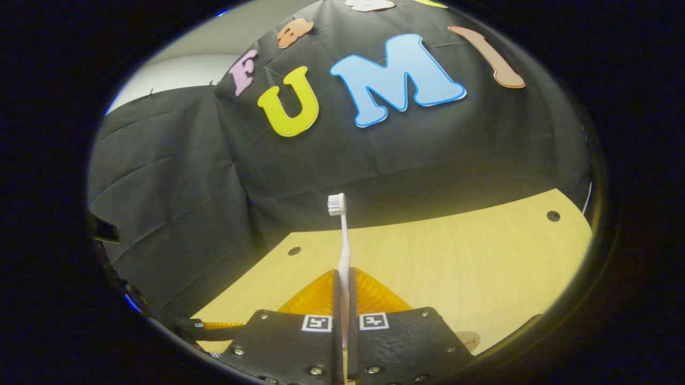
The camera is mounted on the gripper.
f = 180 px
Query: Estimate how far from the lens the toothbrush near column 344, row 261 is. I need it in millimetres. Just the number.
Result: 149
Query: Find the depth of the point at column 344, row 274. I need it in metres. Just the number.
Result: 0.134
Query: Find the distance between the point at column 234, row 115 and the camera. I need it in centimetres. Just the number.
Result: 73.6
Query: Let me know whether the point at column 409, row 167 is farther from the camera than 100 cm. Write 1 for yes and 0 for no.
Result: 0
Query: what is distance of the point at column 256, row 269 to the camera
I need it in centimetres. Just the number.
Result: 53.8
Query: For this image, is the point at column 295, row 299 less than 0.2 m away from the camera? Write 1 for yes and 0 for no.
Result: 1
